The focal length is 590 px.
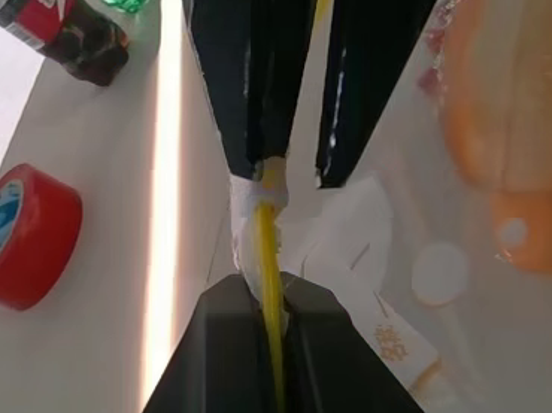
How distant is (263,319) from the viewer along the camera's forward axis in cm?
7.8

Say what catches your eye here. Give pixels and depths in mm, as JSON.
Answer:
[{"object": "orange snacks", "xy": [540, 93], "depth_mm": 158}]

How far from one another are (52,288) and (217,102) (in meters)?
0.41

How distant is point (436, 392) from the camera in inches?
8.11

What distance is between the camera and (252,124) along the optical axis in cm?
7.9

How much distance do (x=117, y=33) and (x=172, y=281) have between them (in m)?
0.28

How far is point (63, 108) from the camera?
23.34 inches

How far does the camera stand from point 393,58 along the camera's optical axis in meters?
0.07

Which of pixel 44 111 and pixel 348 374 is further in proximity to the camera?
pixel 44 111

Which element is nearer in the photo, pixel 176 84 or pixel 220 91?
pixel 220 91

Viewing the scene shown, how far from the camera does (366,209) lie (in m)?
0.26

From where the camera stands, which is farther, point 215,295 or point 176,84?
point 176,84

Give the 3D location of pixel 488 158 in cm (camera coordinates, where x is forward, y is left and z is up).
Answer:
(17.0, -5.7, 1.3)

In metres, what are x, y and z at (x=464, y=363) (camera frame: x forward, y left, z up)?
(0.205, -0.063, -0.053)

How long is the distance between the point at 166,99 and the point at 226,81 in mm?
389

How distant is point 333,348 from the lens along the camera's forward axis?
0.07 metres

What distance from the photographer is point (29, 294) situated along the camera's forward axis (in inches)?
17.32

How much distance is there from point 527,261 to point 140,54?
42.0cm
